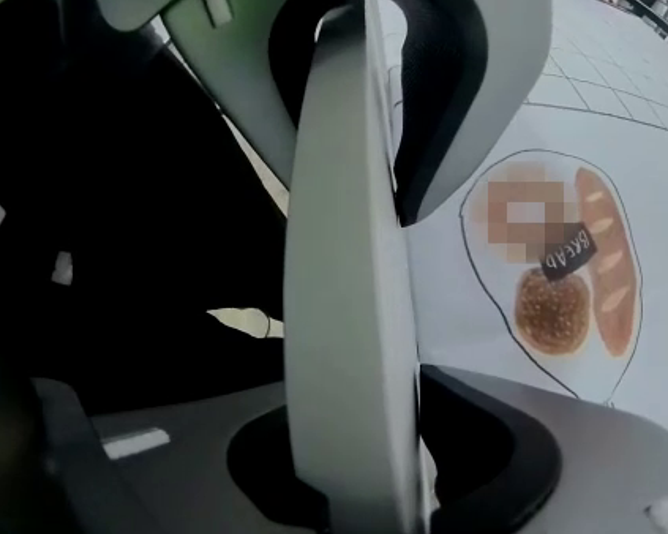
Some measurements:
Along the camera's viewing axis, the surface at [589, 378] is 76 mm out.
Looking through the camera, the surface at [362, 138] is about 56 mm away.
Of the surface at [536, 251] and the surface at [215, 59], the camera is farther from the surface at [536, 251].
